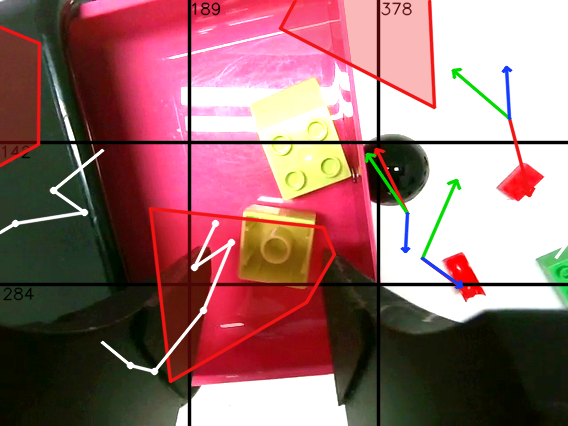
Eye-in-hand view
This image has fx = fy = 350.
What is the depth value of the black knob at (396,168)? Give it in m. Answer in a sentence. Judging by eye, the black knob at (396,168) is 0.136 m from the camera.
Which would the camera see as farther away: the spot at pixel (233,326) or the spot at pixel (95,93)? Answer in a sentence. From the camera's viewpoint, the farther of the spot at pixel (233,326) and the spot at pixel (95,93) is the spot at pixel (233,326).
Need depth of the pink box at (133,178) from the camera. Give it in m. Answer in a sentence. Looking through the camera, the pink box at (133,178) is about 0.166 m away.
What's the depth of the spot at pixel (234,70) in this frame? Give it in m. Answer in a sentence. The picture puts the spot at pixel (234,70) at a depth of 0.158 m.
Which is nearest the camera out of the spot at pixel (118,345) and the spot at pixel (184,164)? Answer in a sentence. Of the spot at pixel (118,345) and the spot at pixel (184,164), nearest the camera position is the spot at pixel (118,345).
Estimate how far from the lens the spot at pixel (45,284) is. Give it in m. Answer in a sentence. Judging by eye, the spot at pixel (45,284) is 0.146 m from the camera.
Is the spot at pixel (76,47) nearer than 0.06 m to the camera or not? no
